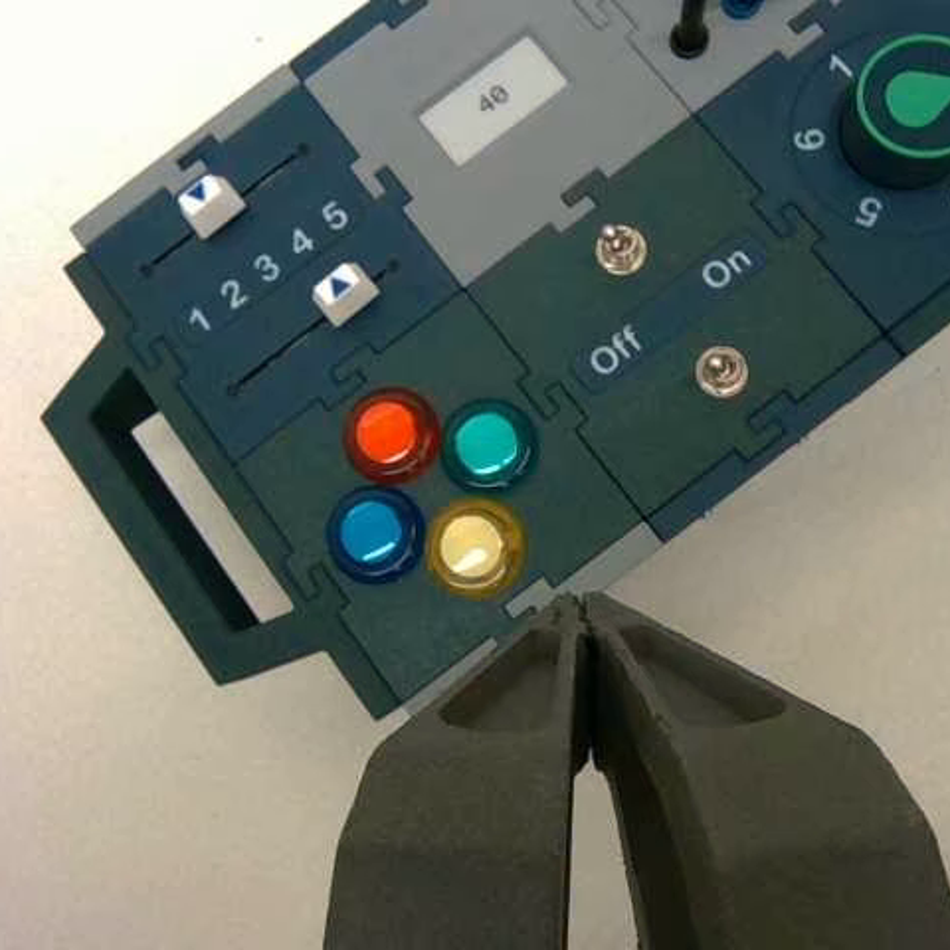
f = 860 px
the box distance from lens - 26.7 centimeters
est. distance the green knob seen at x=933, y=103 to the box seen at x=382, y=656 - 23.9 centimeters
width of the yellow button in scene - 2.9 centimeters
